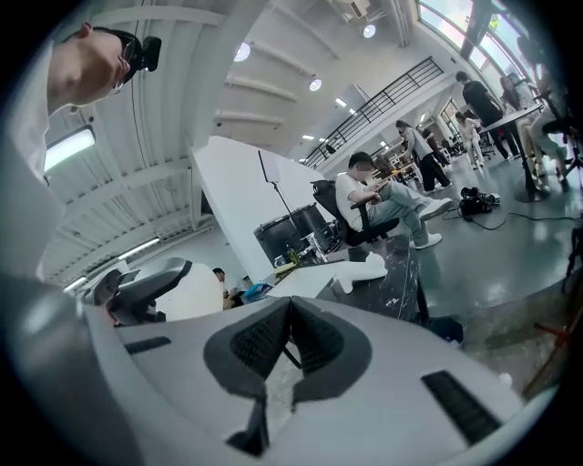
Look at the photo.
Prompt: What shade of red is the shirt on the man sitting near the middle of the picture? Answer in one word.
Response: White

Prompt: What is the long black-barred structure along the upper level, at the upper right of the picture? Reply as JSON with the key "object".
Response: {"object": "railing"}

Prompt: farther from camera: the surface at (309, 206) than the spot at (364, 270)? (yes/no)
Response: Yes

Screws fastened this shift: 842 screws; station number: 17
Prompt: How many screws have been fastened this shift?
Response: 842 screws

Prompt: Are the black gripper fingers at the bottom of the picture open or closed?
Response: Closed, with the tips together

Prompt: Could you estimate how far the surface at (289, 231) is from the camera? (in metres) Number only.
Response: 2.06

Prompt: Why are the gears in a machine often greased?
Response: Grease reduces friction and wear between the moving teeth.

